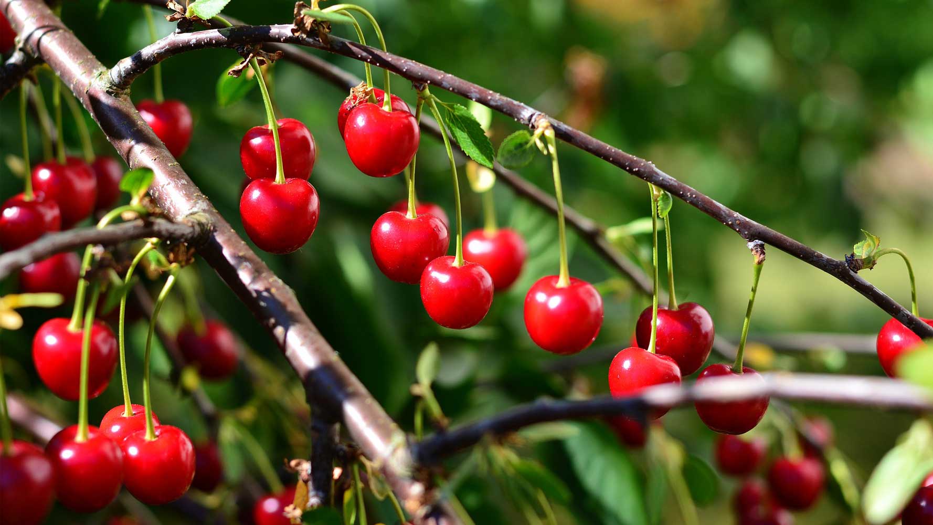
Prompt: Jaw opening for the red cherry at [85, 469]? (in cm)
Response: 2.1 centimetres.

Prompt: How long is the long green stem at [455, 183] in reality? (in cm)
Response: 5.0 centimetres.

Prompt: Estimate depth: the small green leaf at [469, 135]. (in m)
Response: 0.291 metres.

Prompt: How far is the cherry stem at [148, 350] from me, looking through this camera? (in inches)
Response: 11.7 inches.

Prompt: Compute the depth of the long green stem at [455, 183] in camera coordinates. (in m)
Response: 0.295 metres.

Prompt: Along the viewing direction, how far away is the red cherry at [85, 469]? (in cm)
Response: 26.5 centimetres.

